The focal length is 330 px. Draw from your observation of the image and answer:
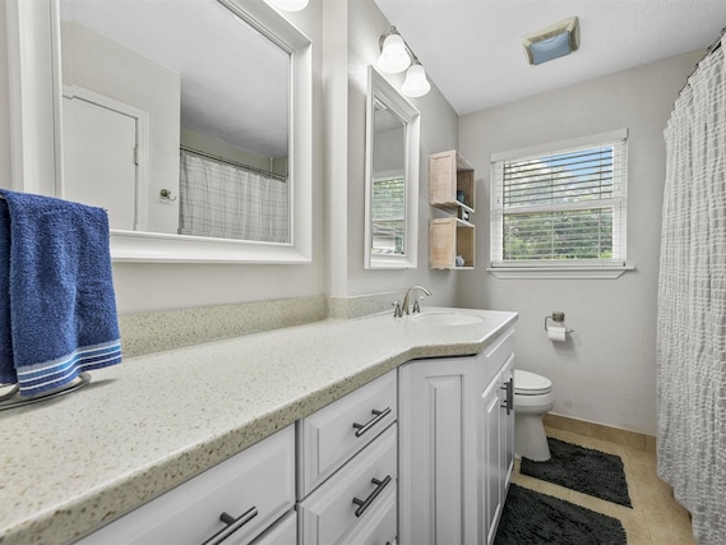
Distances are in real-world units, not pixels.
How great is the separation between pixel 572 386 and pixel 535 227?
112cm

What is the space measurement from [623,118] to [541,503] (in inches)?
89.8

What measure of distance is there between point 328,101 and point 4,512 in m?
1.48

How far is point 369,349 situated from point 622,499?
1.63 meters

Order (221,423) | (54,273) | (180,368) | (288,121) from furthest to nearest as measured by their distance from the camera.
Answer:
(288,121)
(180,368)
(54,273)
(221,423)

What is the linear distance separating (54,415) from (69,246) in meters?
0.28

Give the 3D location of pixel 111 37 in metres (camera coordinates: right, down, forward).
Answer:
(-0.61, -0.57, 0.81)

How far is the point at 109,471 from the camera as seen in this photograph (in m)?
0.36

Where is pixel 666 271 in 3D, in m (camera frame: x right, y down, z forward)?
(1.56, -0.01, 1.64)

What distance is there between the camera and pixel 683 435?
1437 millimetres

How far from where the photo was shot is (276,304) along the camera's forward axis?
46.9 inches

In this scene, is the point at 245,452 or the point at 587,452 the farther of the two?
the point at 587,452

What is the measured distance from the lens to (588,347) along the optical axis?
214cm

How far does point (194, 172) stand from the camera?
3.22 feet

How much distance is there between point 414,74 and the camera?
1.64 meters

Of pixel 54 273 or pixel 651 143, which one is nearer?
pixel 54 273

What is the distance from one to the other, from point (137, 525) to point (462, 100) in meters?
2.77

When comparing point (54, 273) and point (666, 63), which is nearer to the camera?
point (54, 273)

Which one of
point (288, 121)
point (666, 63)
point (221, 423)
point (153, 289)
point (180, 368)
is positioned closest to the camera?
point (221, 423)

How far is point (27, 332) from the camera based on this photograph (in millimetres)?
523

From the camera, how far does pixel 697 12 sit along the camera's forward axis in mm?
1564

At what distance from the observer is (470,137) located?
2618mm

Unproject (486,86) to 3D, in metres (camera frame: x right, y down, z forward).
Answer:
(0.86, -1.29, 2.25)
